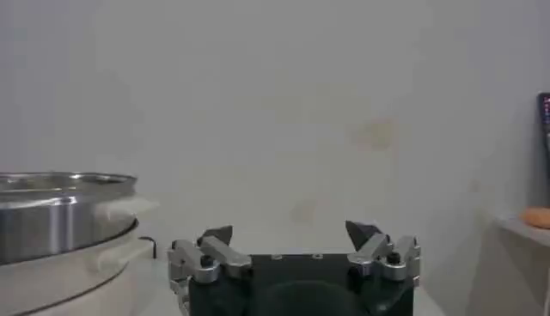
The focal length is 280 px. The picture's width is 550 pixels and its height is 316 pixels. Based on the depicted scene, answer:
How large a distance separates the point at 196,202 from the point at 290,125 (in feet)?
0.941

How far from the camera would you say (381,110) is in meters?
0.604

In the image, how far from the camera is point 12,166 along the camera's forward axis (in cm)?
74.1

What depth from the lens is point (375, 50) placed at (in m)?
0.603

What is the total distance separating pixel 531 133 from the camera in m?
0.561

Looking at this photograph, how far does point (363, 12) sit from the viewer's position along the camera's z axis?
60.5cm

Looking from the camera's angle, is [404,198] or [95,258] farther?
[404,198]

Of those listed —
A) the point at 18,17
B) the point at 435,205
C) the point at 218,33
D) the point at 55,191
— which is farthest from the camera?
the point at 18,17

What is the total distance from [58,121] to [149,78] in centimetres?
27.6

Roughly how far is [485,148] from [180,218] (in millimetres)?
692

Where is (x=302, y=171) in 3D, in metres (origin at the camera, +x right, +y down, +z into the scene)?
(0.056, 0.021, 0.631)

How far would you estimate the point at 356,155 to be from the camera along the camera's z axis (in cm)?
61.3

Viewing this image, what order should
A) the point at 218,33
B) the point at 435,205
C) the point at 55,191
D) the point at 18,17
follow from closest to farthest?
the point at 55,191, the point at 435,205, the point at 218,33, the point at 18,17

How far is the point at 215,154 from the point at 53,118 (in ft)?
1.476

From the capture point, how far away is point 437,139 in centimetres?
58.8

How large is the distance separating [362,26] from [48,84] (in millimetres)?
792

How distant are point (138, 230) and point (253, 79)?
469mm

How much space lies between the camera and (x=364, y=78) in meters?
0.607

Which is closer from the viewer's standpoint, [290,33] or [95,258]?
[95,258]

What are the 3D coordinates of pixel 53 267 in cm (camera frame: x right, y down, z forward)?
(-25.5, 12.0, 31.6)

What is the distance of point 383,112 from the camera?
0.603 meters

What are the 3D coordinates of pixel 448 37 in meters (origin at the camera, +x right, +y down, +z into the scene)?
(0.359, -0.262, 0.581)

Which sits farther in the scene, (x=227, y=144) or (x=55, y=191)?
(x=227, y=144)
